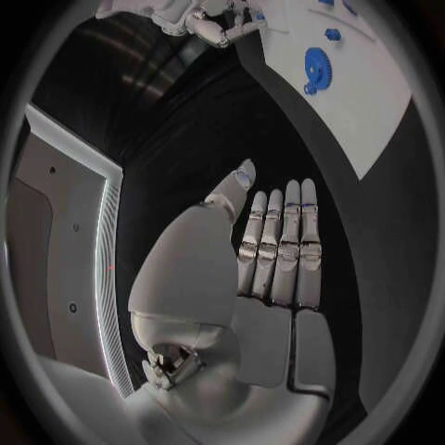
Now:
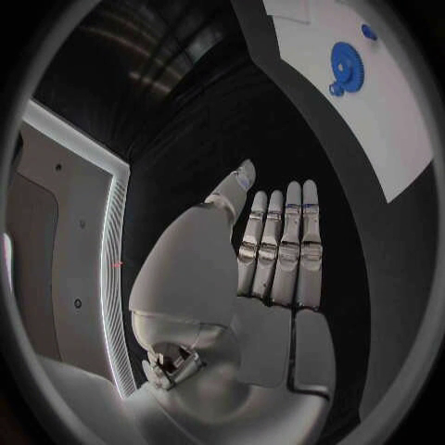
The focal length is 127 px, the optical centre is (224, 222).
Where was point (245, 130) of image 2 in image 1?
[235, 131]
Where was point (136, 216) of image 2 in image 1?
[130, 218]
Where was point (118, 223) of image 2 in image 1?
[111, 226]
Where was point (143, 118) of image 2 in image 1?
[136, 121]
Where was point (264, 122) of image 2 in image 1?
[253, 124]
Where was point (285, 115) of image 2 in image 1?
[273, 117]
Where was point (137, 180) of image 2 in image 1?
[130, 182]
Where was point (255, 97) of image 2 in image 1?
[245, 100]
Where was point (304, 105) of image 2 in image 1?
[287, 106]
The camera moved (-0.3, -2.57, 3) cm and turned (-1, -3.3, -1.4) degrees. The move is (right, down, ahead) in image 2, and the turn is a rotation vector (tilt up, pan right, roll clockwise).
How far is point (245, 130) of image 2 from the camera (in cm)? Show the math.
In image 1: (235, 131)
Lens distortion: too large to triangulate
Depth: about 71.9 cm
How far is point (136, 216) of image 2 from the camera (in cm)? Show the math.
In image 1: (130, 218)
Lens distortion: too large to triangulate
Depth: about 116.2 cm
